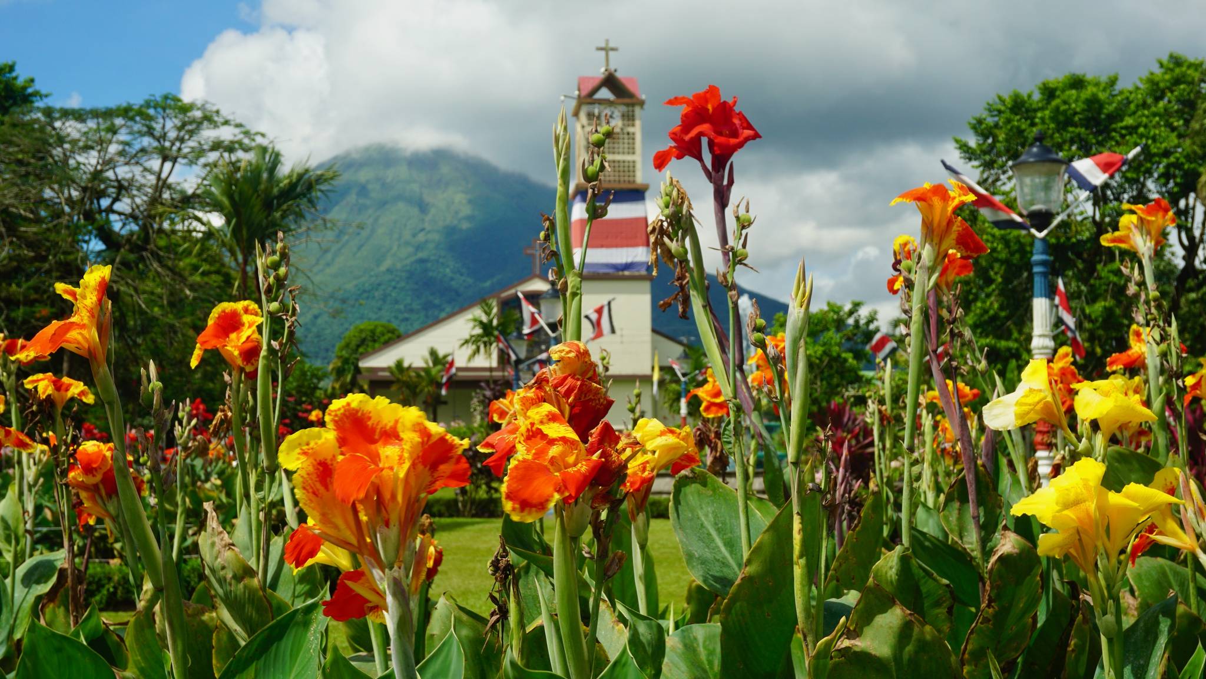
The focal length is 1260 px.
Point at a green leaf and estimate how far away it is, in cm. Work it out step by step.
Location: (761, 607)
Opposite edges: (746, 678), (785, 506)
Apparent size = √((785 - 746)² + (678 - 506)²) = 176 px
True size ≈ 15.1 cm
Distance from the camera = focal length · true size / apparent size = 1260 · 15.1 / 176 = 108.1 cm
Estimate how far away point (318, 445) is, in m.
0.999
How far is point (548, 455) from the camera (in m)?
0.994
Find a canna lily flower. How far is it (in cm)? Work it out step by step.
Location: (367, 488)
Opposite edges: (328, 614), (396, 404)
Apparent size = √((396 - 328)² + (614 - 404)²) = 221 px
True size ≈ 17.3 cm
Distance from the camera = focal length · true size / apparent size = 1260 · 17.3 / 221 = 98.6 cm
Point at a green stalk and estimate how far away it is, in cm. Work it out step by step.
Location: (913, 395)
Opposite edges: (906, 545), (927, 250)
Apparent size = √((927 - 906)² + (545 - 250)²) = 296 px
True size ≈ 27.3 cm
Distance from the camera = focal length · true size / apparent size = 1260 · 27.3 / 296 = 116.2 cm
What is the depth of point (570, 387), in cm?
102.6
